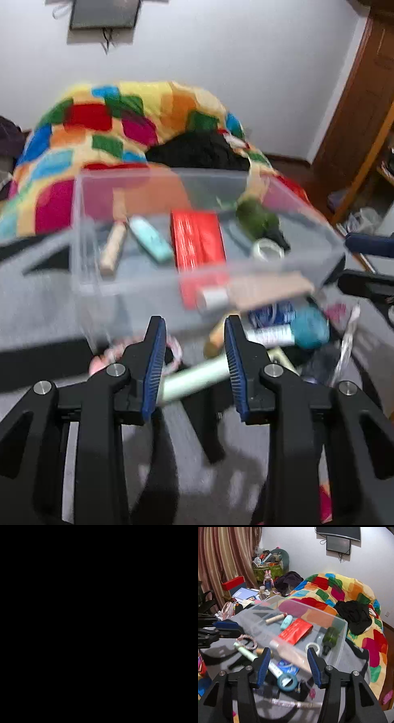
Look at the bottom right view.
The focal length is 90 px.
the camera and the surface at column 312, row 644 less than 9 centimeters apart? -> no
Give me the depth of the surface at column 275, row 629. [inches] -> about 11.5 inches
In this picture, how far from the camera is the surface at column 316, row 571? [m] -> about 1.496 meters
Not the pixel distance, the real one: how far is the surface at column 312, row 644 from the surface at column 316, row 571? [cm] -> about 167.1 centimeters
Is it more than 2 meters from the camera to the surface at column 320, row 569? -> no
